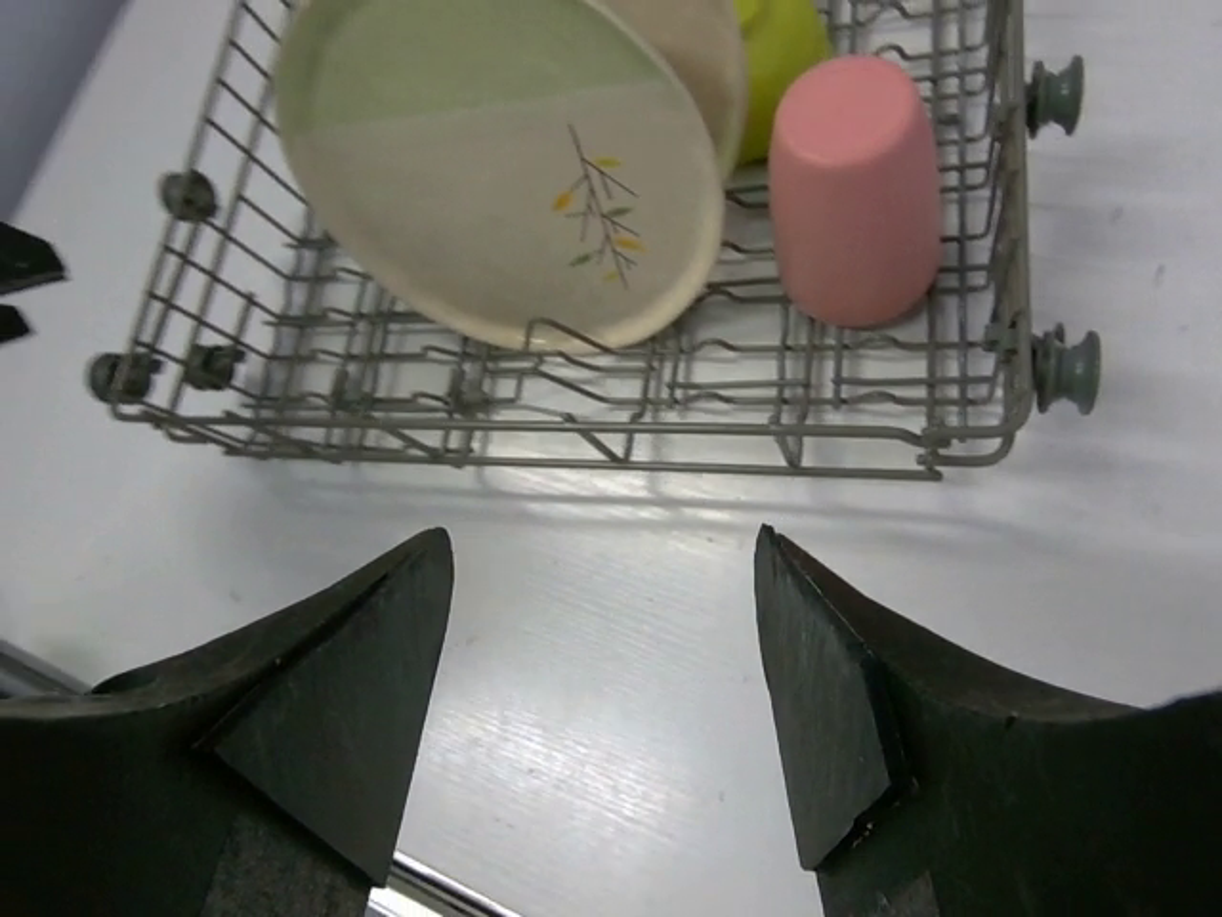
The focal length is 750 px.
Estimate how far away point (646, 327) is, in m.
0.39
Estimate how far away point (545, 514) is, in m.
0.40
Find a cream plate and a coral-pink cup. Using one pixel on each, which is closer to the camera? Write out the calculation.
Cream plate: pixel (506, 157), depth ~ 33.3 cm
Coral-pink cup: pixel (854, 148), depth ~ 27.4 cm
Depths: 27.4 < 33.3
Closer to the camera: coral-pink cup
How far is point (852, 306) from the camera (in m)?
0.34
